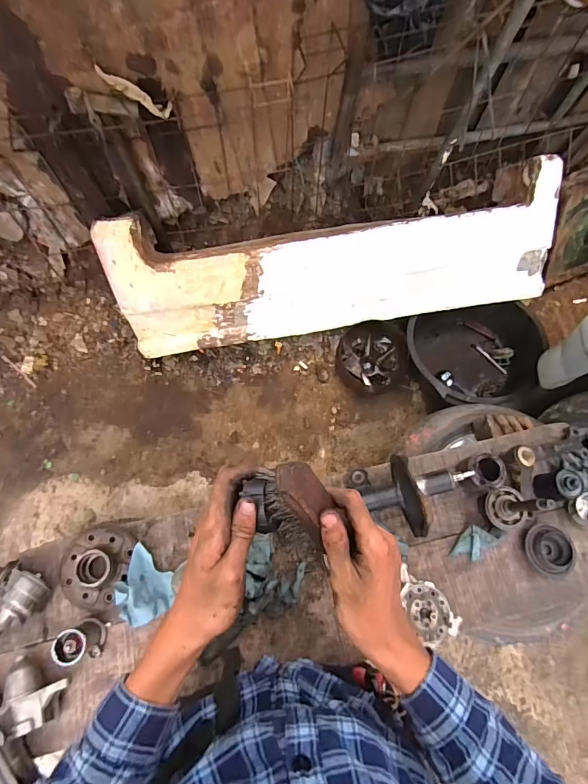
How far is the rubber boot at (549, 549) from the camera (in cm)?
86.5
